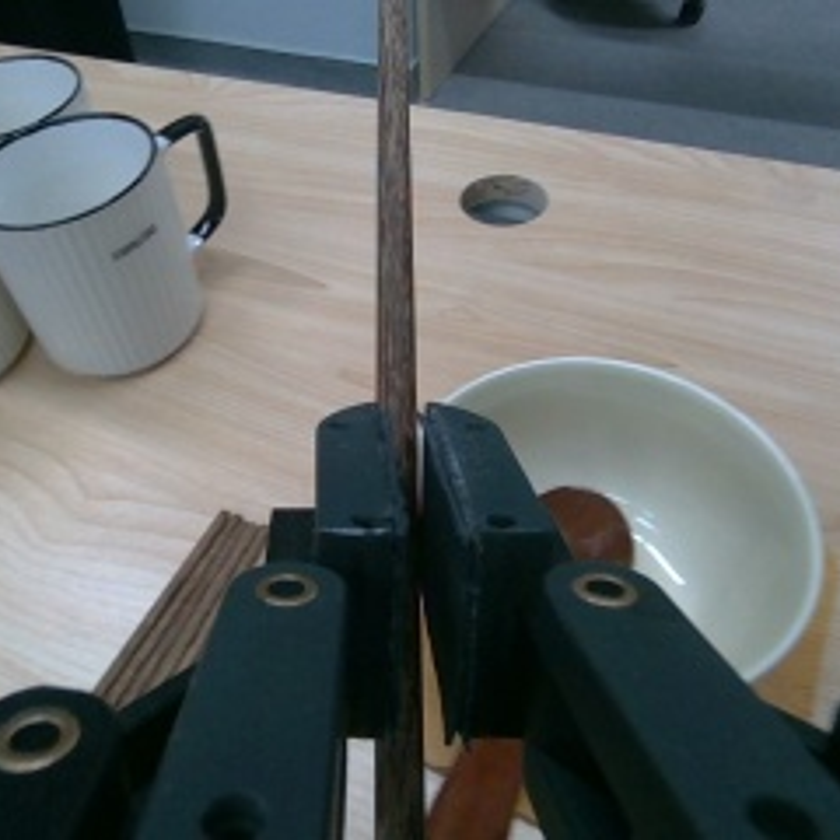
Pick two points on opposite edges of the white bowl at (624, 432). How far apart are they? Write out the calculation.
Real size ≈ 11.0 cm
Edge pixels: (538, 360), (814, 608)
Apparent size = √((814 − 538)² + (608 − 360)²) = 371 px
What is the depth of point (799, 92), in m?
1.519
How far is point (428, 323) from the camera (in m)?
0.378
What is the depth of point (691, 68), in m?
1.628
